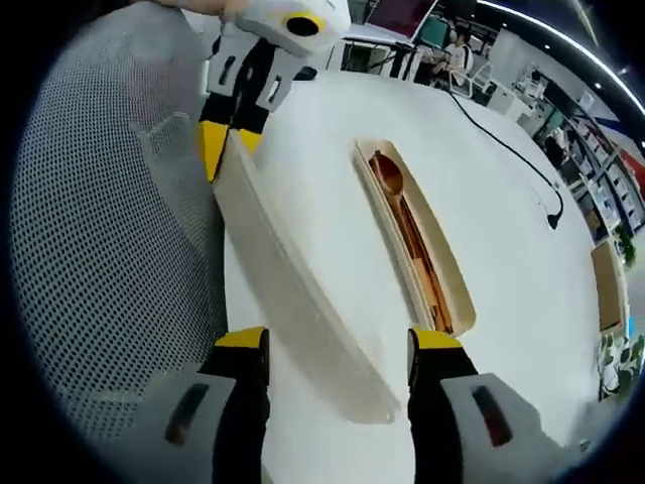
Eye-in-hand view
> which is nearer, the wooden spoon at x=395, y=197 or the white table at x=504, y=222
The wooden spoon
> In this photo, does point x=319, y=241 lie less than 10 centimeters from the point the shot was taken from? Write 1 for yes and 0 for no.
0
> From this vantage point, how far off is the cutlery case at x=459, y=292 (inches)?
6.6 inches
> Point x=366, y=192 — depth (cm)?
23.2 centimeters
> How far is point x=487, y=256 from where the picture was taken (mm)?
215 millimeters
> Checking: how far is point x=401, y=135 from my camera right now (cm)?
30.9 centimeters
